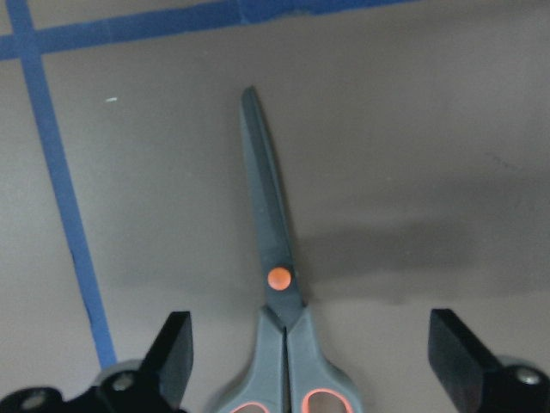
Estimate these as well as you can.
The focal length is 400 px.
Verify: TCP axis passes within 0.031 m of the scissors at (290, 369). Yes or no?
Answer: Yes
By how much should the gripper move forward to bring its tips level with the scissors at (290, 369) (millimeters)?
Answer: Approx. 20 mm
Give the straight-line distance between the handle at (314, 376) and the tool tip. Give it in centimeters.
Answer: Approx. 3 cm
